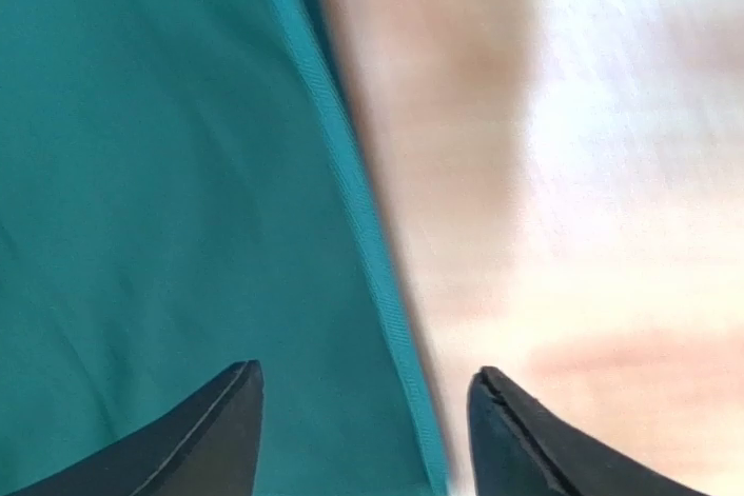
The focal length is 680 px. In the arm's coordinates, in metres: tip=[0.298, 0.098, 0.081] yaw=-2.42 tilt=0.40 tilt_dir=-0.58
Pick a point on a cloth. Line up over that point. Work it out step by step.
Cloth: at (38, 215)
Spot straight below the gripper: (389, 249)
Offset right in the image ≈ -0.113 m
Offset up in the image ≈ 0.008 m
Image right, in the arm's axes = (cos(yaw), sin(yaw)) = (cos(-2.42), sin(-2.42)) = (-0.751, -0.661)
Image up, in the arm's axes = (-sin(yaw), cos(yaw)) = (0.661, -0.751)
Move = offset right × image right + offset up × image up = -0.113 × (-0.751, -0.661) + 0.008 × (0.661, -0.751) = (0.090, 0.069) m
Target = tip + move = (0.298, 0.098) + (0.090, 0.069) = (0.388, 0.167) m
Length of the move = √(0.090² + 0.069²) = 0.113 m
Lined up before the move (within 0.02 m)? 0.113 ≥ 0.02, so no
